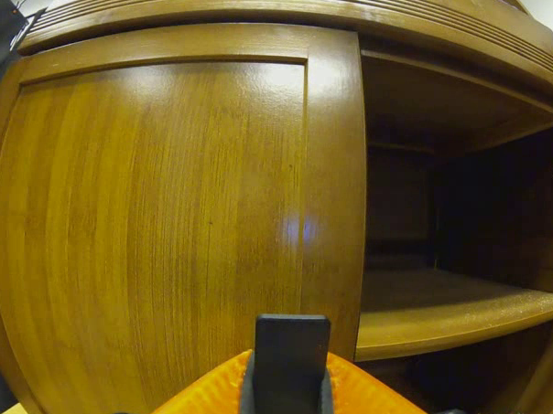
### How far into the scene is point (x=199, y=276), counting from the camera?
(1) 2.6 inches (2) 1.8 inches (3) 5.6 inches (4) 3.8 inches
(3) 5.6 inches

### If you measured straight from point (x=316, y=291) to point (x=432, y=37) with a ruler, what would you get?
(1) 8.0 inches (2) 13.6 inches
(1) 8.0 inches

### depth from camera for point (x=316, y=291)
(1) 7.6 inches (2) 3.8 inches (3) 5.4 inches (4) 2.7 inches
(3) 5.4 inches

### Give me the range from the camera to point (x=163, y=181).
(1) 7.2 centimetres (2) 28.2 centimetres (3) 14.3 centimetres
(3) 14.3 centimetres

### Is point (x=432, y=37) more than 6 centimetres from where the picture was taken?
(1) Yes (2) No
(1) Yes

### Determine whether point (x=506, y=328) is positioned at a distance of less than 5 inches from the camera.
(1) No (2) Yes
(1) No

